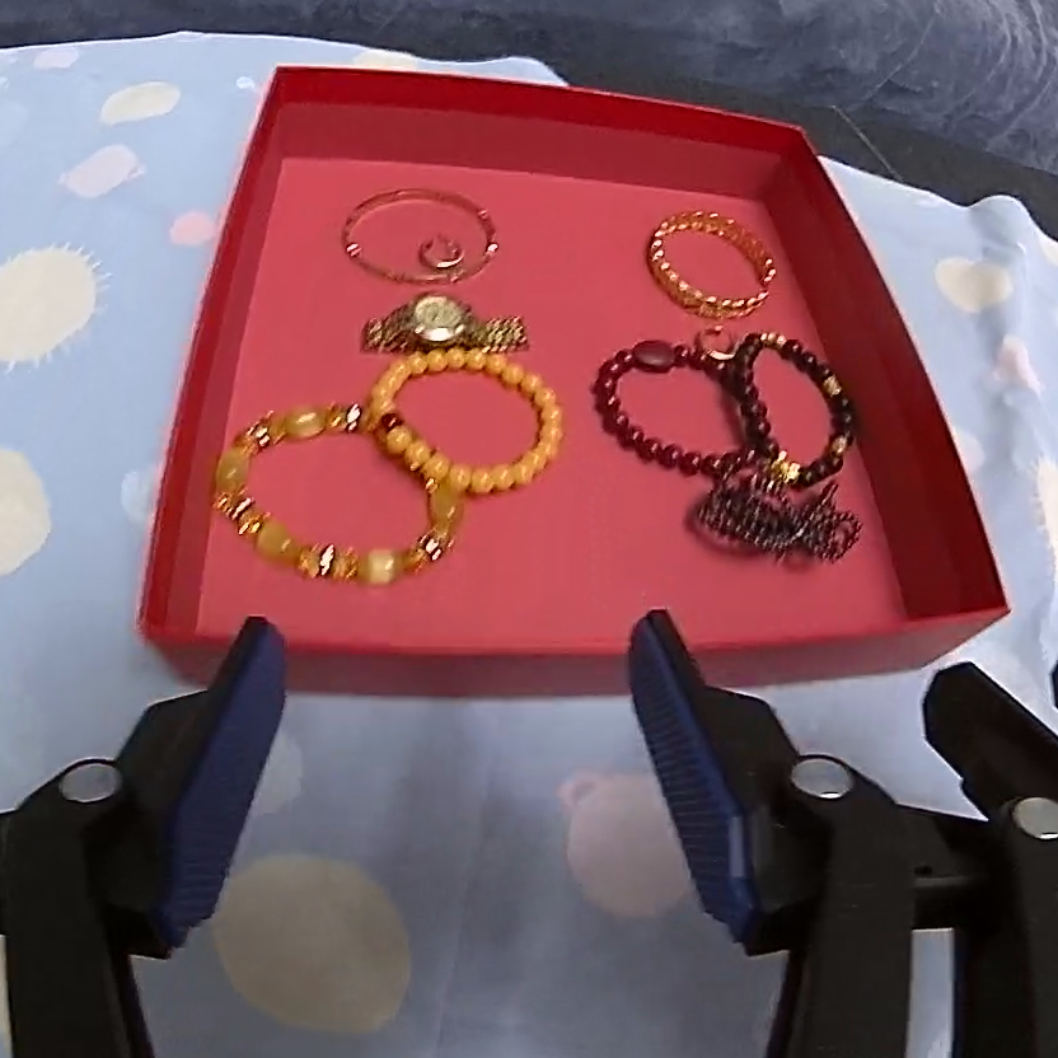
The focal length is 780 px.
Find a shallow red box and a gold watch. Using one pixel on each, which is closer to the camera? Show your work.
Shallow red box: pixel (532, 604), depth ≈ 23.1 cm
Gold watch: pixel (426, 323), depth ≈ 27.2 cm
Depths: 23.1 < 27.2
Answer: shallow red box
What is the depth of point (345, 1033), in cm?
15.4
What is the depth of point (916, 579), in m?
0.233
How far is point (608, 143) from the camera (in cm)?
33.3
